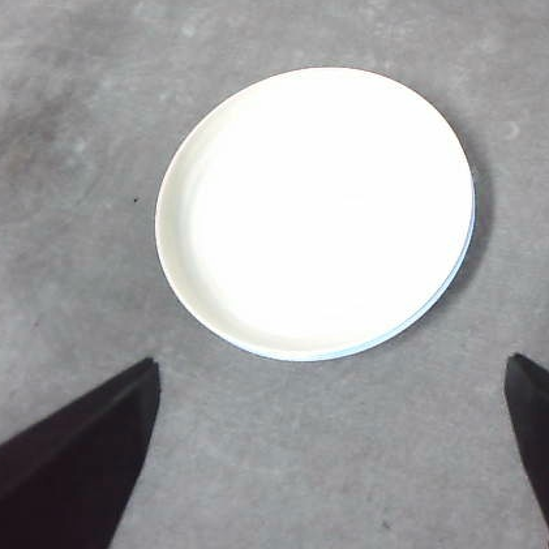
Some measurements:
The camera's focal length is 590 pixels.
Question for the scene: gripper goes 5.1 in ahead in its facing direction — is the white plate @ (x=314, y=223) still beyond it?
yes
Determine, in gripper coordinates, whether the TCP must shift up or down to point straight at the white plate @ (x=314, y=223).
down
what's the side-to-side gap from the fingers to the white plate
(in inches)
0.5 left
